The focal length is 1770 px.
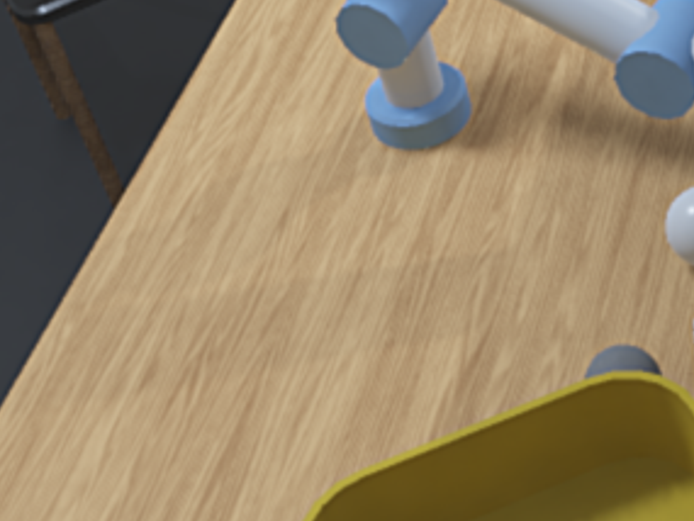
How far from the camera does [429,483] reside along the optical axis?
1204mm

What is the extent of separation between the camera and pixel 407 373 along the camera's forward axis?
4.458 ft

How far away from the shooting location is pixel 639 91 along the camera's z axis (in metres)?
1.364

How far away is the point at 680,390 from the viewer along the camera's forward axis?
1164mm

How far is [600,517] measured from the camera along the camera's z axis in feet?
3.979

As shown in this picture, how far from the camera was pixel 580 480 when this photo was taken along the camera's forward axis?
123.9 cm

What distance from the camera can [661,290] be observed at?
135.4cm

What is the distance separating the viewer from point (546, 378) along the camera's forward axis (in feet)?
4.329
